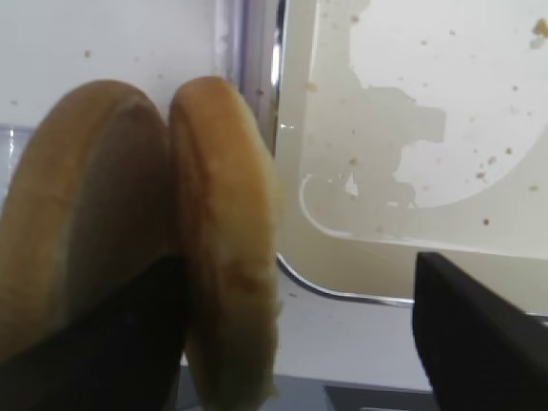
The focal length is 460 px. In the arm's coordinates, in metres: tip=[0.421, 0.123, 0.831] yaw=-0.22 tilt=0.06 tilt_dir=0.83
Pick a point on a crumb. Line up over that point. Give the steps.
Crumb: at (542, 29)
Going straight down, the gripper lands at: (295, 211)
Offset right in the image ≈ 0.078 m
Offset up in the image ≈ 0.062 m
Image right, in the arm's axes = (cos(yaw), sin(yaw)) = (cos(-0.22), sin(-0.22)) = (0.976, -0.218)
Image up, in the arm's axes = (-sin(yaw), cos(yaw)) = (0.218, 0.976)
Move = offset right × image right + offset up × image up = 0.078 × (0.976, -0.218) + 0.062 × (0.218, 0.976) = (0.090, 0.044) m
New position = tip + move = (0.421, 0.123) + (0.090, 0.044) = (0.511, 0.167) m
Length of the move = √(0.090² + 0.044²) = 0.100 m
Lined up already (within 0.02 m)? 0.100 ≥ 0.02, so no
